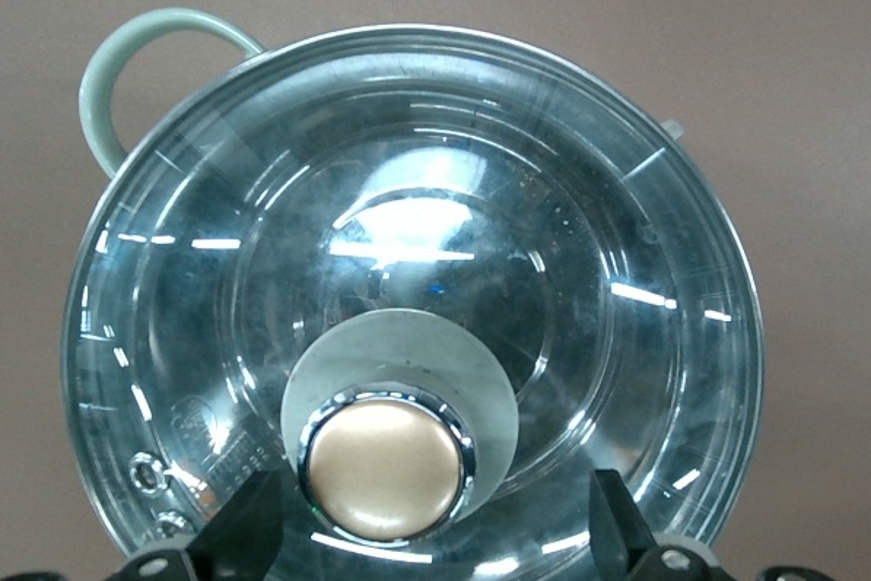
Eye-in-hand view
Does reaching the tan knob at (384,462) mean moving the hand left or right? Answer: left
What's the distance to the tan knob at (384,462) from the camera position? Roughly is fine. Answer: approx. 0.14m
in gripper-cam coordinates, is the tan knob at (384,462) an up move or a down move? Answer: up
